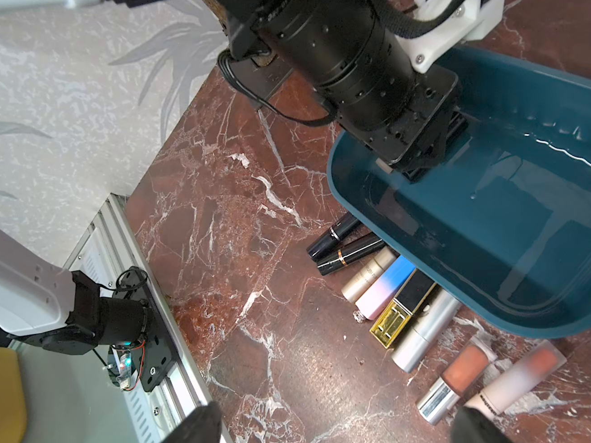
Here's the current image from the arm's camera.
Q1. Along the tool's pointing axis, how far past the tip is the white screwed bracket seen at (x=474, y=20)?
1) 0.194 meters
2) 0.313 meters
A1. 1) 0.194 meters

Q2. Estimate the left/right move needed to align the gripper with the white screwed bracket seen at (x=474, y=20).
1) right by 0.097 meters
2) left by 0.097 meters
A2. 1) right by 0.097 meters

